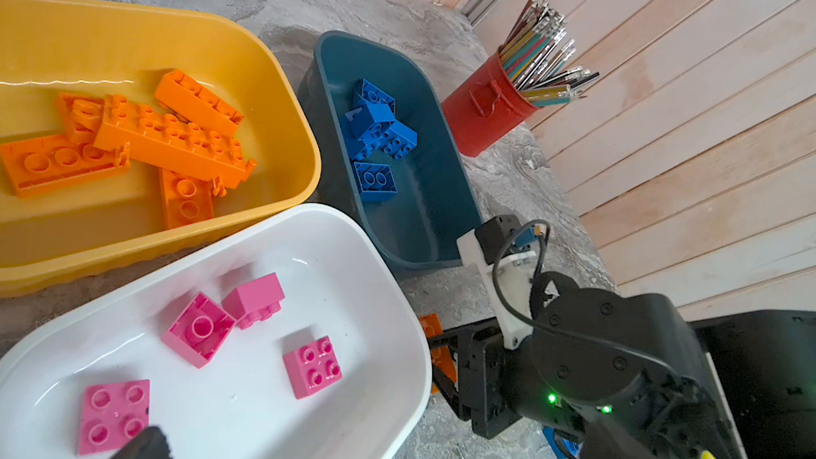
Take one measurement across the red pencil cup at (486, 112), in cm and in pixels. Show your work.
Physical size ≈ 8.5 cm
Edges: (463, 82), (503, 135)
Apparent size = √((503 - 463)² + (135 - 82)²) = 66 px
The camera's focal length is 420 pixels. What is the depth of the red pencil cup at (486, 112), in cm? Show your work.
Distance from the camera = focal length · physical size / apparent size = 420 · 8.5 / 66 = 54.1 cm
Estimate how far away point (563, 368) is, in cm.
22.3
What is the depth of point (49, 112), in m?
0.29
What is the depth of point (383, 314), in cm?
33.7
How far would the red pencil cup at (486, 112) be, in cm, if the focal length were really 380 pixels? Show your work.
Distance from the camera = focal length · physical size / apparent size = 380 · 8.5 / 66 = 48.9 cm
